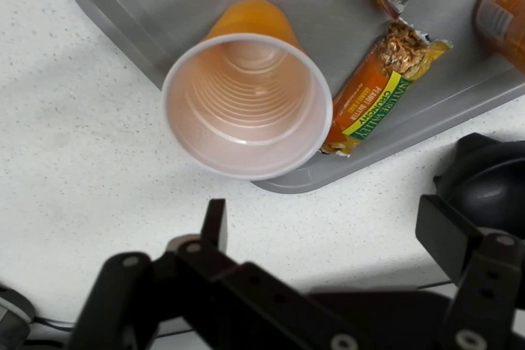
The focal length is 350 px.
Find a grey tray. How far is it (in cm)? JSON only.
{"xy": [471, 81], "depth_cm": 30.5}
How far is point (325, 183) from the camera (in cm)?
36.6
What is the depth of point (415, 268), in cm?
49.1
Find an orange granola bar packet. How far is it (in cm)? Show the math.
Location: (398, 61)
Opposite edges: (356, 69), (394, 105)
Size in pixels = √((394 − 356)² + (105 − 69)²) = 52 px
Actual size ≈ 4.2 cm
Distance from the camera = focal length × actual size / size in pixels = 350 × 4.2 / 52 = 28.3 cm
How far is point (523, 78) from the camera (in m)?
0.291
